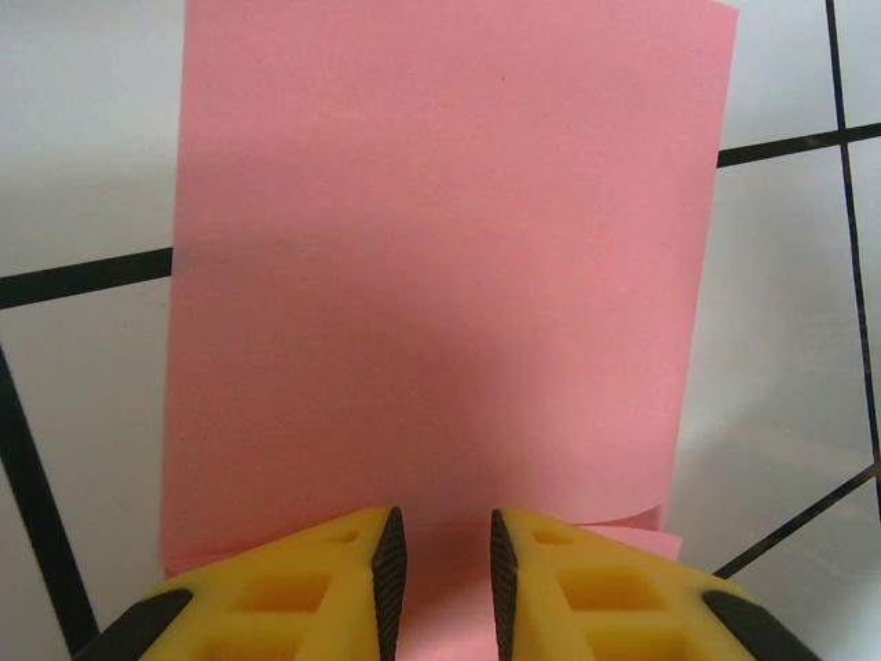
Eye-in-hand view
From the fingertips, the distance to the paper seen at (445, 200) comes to 58 millimeters.
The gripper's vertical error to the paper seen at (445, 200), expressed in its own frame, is 50 millimeters up.
